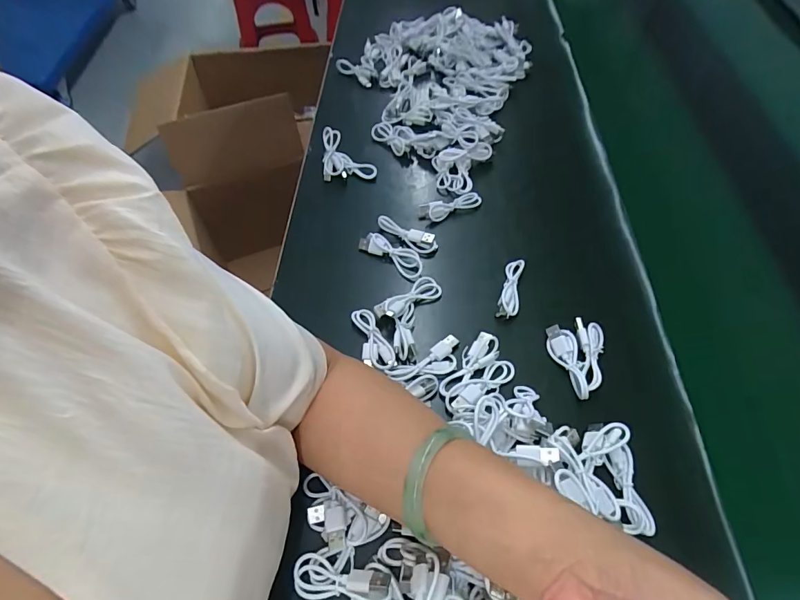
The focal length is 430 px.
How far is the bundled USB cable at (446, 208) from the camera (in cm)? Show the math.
Endpoints: (419, 216), (482, 200)
Physical size ≈ 7.6 cm
Apparent size = √((482 − 419)² + (216 − 200)²) = 65 px
Depth = focal length × physical size / apparent size = 430 × 7.6 / 65 = 50.3 cm
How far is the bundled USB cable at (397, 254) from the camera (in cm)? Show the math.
Endpoints: (360, 238), (421, 275)
Physical size ≈ 7.6 cm
Apparent size = √((421 − 360)² + (275 − 238)²) = 71 px
Depth = focal length × physical size / apparent size = 430 × 7.6 / 71 = 46.0 cm
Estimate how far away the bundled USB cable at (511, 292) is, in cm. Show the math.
Endpoints: (516, 260), (506, 318)
Physical size ≈ 6.0 cm
Apparent size = √((516 − 506)² + (318 − 260)²) = 59 px
Depth = focal length × physical size / apparent size = 430 × 6.0 / 59 = 43.7 cm
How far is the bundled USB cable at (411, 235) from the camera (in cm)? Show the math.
Endpoints: (378, 224), (438, 247)
Physical size ≈ 7.2 cm
Apparent size = √((438 − 378)² + (247 − 224)²) = 64 px
Depth = focal length × physical size / apparent size = 430 × 7.2 / 64 = 48.4 cm
